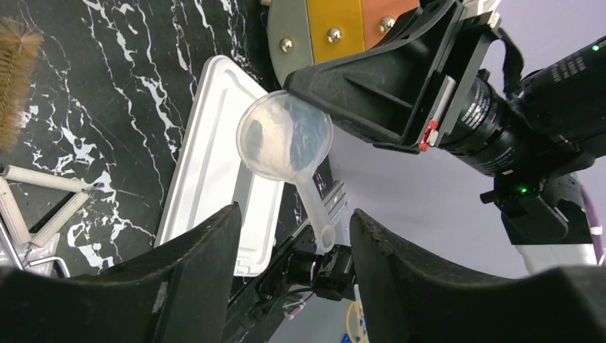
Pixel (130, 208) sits 0.326m from the camera.
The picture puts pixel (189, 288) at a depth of 0.080m.
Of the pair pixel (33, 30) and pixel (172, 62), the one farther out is pixel (172, 62).
